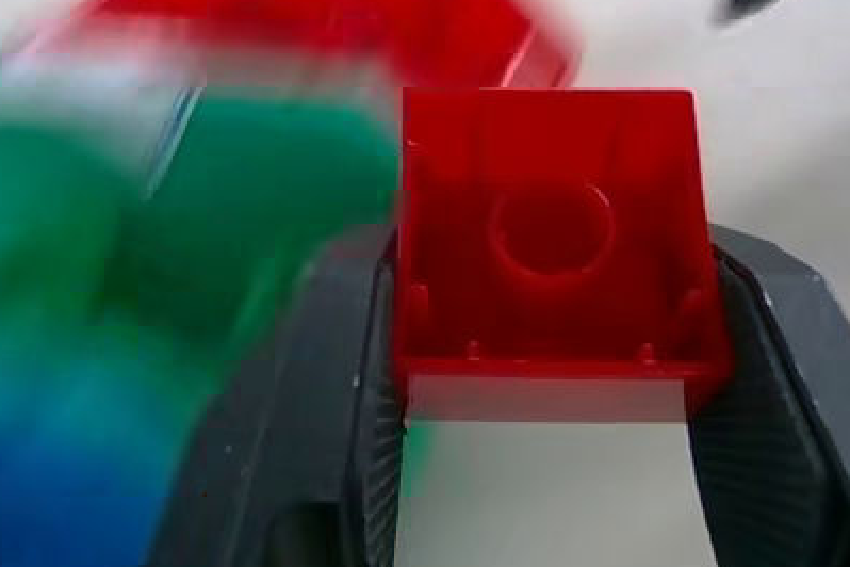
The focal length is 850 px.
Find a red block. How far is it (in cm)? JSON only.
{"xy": [557, 295], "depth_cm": 8.8}
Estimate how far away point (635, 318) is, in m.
0.088
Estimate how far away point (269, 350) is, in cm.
7.0
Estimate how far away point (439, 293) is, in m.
0.090
